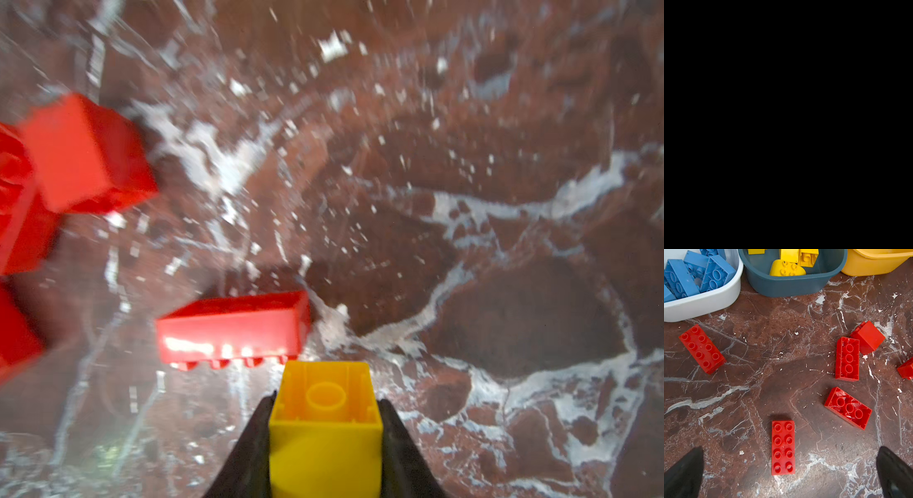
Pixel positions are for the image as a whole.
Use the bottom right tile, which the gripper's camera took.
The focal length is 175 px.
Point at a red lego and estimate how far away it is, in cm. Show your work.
Position in the image: (783, 447)
Opposite edges: (771, 448), (794, 448)
Size in the image = 794 − 771 = 23 px
Real size ≈ 3.1 cm
Depth = focal length × real size / size in the image = 175 × 3.1 / 23 = 23.6 cm
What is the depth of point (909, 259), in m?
0.375
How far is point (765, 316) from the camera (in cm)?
29.5
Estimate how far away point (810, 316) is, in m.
0.308
